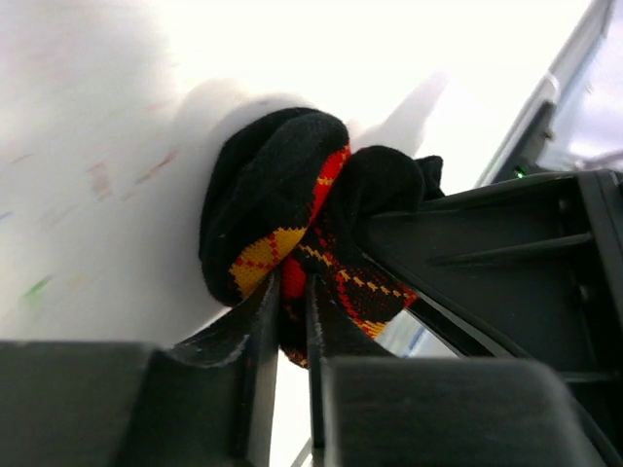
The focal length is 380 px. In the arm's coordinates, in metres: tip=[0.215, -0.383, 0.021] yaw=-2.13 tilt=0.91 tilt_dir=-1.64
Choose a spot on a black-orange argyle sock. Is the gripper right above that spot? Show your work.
Black-orange argyle sock: pixel (274, 186)
Where the gripper would land: (272, 268)
Gap right in the image ≈ -0.011 m
Gap up in the image ≈ 0.044 m
Image right, in the arm's axes = (cos(yaw), sin(yaw)) = (cos(-2.13), sin(-2.13)) = (-0.531, -0.848)
Image up, in the arm's axes = (-sin(yaw), cos(yaw)) = (0.848, -0.531)
Move = gap right * image right + gap up * image up = -0.011 * (-0.531, -0.848) + 0.044 * (0.848, -0.531) = (0.043, -0.014) m
Goal = tip + move = (0.215, -0.383) + (0.043, -0.014) = (0.258, -0.397) m
Length of the move = sqrt(0.043^2 + (-0.014)^2) = 0.045 m
Lined up (within 0.02 m)? 0.045 >= 0.02, so no
